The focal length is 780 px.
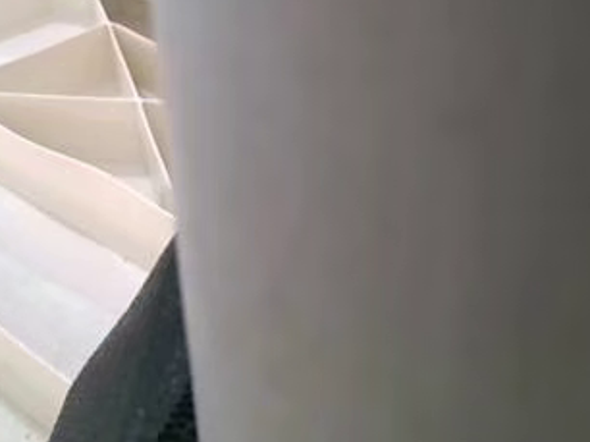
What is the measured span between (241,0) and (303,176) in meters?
0.013

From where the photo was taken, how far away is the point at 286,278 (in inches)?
2.43

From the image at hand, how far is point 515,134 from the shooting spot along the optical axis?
0.050 metres

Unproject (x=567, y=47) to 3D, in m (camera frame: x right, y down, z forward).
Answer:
(0.017, -0.011, 0.046)

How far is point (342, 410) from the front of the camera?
2.55 inches

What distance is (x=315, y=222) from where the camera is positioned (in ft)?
0.190

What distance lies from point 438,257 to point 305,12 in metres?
0.019

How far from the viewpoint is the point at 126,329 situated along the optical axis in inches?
3.01

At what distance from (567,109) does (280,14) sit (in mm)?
20

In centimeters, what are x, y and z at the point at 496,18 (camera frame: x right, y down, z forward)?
(1.3, -1.3, 4.7)

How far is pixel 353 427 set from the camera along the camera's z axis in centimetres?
6.5

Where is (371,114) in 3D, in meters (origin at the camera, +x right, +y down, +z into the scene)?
(0.005, -0.007, 0.052)

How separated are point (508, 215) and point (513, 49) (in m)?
0.012

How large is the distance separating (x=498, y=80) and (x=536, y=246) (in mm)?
12

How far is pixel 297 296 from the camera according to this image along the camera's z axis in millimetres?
62

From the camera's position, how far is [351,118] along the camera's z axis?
0.174ft

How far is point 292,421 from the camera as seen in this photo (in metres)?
0.067
